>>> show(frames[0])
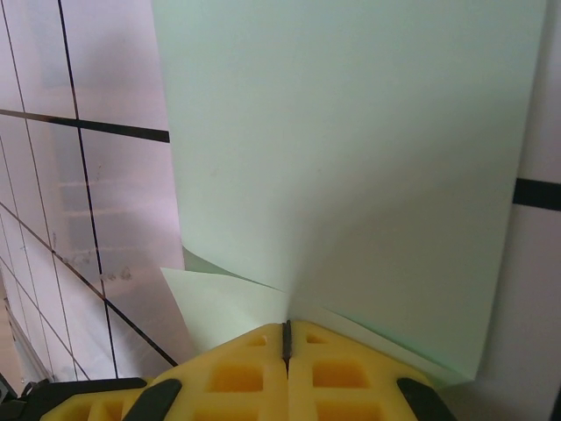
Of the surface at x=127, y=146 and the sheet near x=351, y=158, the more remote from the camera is the surface at x=127, y=146.
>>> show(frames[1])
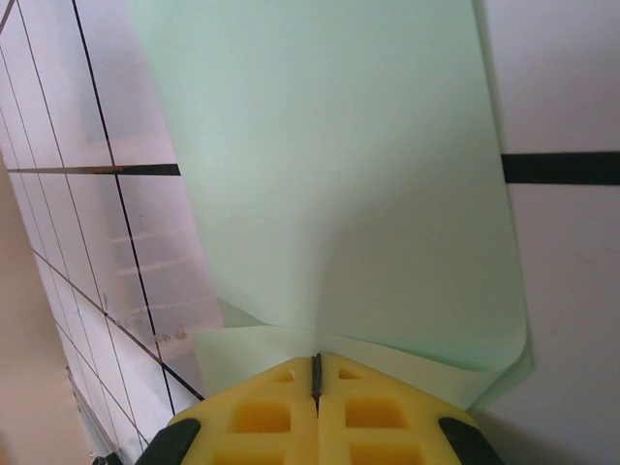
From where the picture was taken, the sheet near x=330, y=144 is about 7.4 centimeters away.
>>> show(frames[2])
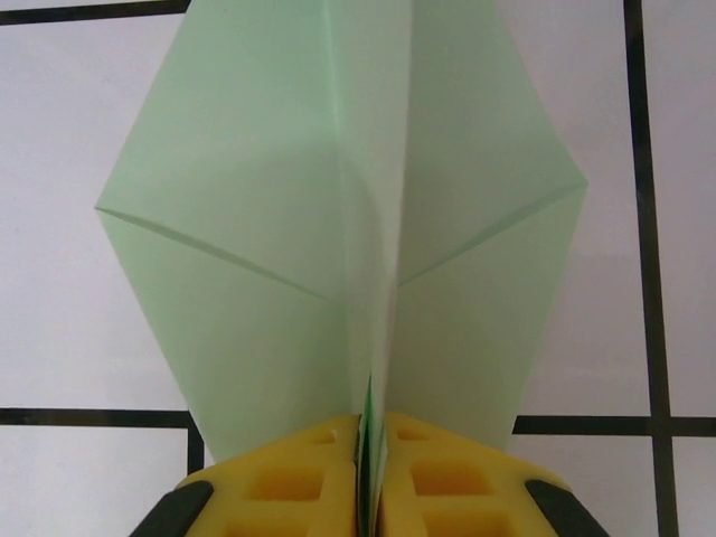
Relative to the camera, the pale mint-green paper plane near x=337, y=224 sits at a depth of 10.0 centimeters.
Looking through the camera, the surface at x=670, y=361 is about 9.2 centimeters away.
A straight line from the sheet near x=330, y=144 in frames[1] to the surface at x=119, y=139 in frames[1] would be 11.9 centimeters long.
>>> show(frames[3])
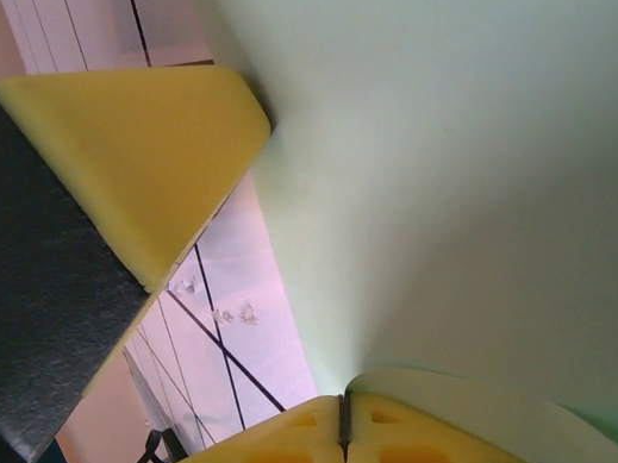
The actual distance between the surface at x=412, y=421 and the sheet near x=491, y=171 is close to 4.4 centimeters.
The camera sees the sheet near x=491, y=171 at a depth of 5.3 centimeters.
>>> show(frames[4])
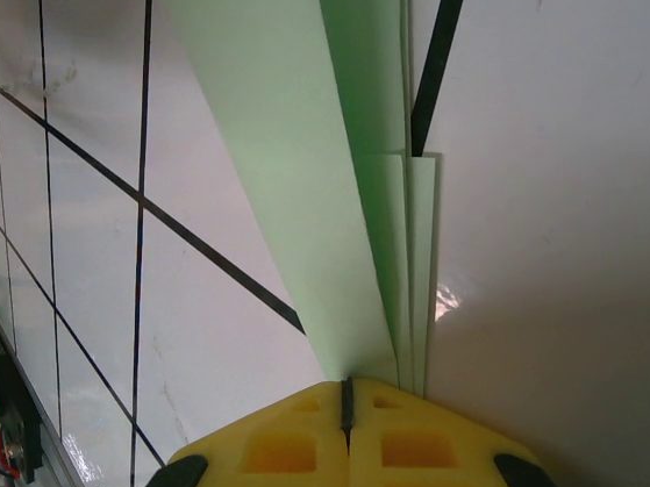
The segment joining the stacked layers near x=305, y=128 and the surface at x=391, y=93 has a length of 2.1 centimeters.
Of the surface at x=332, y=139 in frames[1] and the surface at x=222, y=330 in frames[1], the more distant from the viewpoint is the surface at x=222, y=330 in frames[1].
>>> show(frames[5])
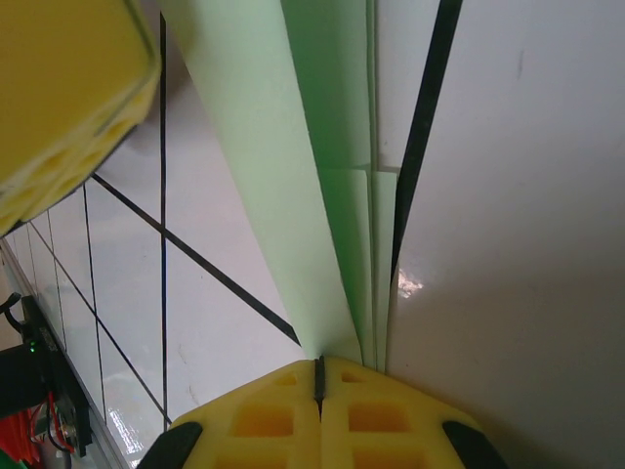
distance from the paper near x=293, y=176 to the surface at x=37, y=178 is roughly 4.8 centimeters
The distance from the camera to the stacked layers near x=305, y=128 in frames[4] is 9.1 centimeters.
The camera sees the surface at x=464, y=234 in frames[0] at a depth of 6.0 centimeters.
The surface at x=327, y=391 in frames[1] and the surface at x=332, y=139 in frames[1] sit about 4.8 centimeters from each other.
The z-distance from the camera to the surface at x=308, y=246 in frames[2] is 9.9 centimeters.
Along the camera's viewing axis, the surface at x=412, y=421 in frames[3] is 7.5 centimeters out.
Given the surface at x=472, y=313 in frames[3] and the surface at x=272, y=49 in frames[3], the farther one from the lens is the surface at x=272, y=49 in frames[3].
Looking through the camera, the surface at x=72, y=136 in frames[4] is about 19.4 centimeters away.
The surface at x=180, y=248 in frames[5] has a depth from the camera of 14.4 centimeters.
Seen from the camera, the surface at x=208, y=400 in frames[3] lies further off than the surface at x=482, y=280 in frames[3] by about 18.6 centimeters.
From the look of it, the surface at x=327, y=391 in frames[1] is 7.1 centimeters from the camera.
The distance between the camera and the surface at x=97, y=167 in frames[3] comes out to 6.8 centimeters.
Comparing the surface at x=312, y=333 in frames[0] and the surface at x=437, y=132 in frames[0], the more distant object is the surface at x=312, y=333 in frames[0].
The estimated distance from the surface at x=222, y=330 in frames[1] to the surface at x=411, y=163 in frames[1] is 9.4 centimeters.
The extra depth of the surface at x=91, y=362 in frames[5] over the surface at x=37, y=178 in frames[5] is 21.8 centimeters.
